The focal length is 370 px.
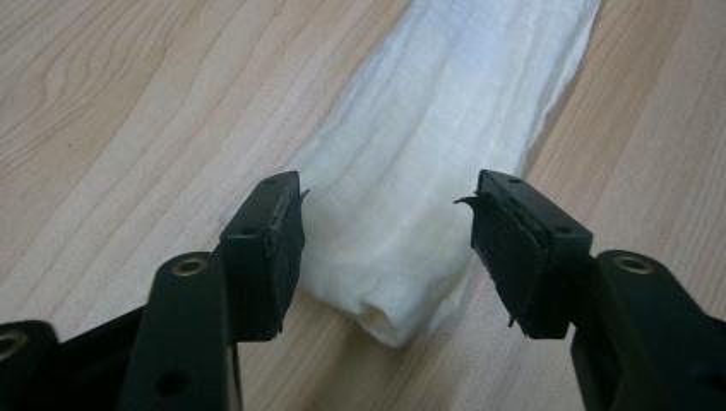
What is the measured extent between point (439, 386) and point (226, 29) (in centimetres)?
15.9

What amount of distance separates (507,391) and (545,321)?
50 millimetres

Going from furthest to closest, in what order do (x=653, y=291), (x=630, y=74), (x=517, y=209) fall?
1. (x=630, y=74)
2. (x=517, y=209)
3. (x=653, y=291)

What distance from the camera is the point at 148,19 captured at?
0.512 ft

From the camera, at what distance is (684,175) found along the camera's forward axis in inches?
5.71

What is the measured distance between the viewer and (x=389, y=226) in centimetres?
11.4

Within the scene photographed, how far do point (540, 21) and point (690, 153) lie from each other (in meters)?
0.081

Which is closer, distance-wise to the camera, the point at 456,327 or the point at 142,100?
the point at 456,327

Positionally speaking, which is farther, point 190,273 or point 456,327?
point 456,327

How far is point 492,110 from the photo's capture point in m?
0.134

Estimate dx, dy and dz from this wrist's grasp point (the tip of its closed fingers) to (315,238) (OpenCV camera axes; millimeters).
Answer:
(-24, 8, 0)

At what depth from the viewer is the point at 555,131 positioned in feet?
0.487

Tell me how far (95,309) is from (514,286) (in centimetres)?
12.3

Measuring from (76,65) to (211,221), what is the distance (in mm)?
88

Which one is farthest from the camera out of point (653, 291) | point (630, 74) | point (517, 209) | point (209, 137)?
point (630, 74)

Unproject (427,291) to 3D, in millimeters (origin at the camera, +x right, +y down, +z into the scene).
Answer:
(18, 24, 103)

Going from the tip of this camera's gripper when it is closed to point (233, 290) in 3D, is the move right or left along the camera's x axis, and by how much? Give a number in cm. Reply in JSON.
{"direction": "left", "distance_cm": 3.6}

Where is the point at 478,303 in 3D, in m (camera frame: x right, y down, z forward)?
(0.038, 0.033, 0.123)

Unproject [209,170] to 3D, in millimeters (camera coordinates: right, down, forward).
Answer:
(-55, -13, 134)

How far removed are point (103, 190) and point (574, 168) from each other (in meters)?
0.173

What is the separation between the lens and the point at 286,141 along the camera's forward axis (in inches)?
5.51

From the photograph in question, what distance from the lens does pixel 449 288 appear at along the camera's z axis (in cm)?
10.9

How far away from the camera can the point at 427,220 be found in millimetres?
115

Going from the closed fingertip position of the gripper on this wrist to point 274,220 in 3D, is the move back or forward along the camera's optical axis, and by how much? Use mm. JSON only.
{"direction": "back", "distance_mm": 32}

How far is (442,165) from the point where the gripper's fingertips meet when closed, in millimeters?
26

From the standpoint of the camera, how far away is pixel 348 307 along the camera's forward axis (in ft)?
0.351

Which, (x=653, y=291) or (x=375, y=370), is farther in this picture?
(x=375, y=370)
